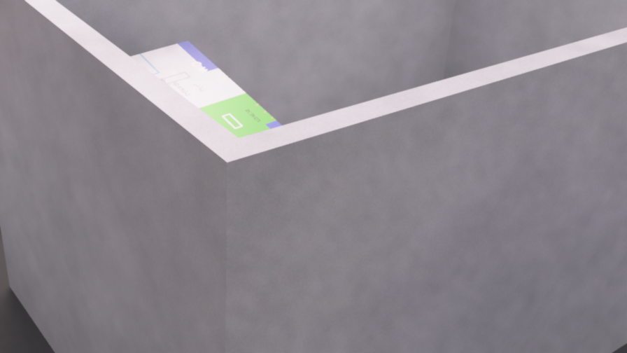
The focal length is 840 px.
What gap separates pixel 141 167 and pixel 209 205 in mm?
50

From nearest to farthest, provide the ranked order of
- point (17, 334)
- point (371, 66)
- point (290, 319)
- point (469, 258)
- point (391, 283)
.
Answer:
point (290, 319) < point (391, 283) < point (469, 258) < point (17, 334) < point (371, 66)

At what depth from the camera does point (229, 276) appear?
0.28m

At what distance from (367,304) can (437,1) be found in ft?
1.23

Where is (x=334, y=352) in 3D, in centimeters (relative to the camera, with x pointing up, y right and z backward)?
(-7.0, 0.9, -33.5)

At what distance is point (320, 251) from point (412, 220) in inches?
1.81

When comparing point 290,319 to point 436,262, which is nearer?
point 290,319

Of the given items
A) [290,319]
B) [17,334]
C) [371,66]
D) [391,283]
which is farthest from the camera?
[371,66]

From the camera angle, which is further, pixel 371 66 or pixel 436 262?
pixel 371 66

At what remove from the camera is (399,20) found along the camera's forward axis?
2.082ft

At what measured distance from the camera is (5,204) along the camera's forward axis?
0.49 metres

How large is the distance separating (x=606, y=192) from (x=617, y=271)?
2.88 inches

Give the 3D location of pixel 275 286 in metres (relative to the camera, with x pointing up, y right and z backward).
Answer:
(-0.039, -0.013, -0.294)

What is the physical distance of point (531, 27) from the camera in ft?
2.00

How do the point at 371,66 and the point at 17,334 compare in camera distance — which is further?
the point at 371,66

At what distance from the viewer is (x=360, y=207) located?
30.4 cm

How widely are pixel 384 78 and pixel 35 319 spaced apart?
313mm

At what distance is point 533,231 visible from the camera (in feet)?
1.28

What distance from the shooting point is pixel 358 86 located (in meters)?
0.64

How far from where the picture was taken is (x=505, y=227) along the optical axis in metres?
0.37

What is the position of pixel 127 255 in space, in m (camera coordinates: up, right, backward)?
(-0.033, -0.077, -0.347)

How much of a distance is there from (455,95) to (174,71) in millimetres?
192

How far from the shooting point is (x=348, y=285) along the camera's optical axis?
12.60 inches
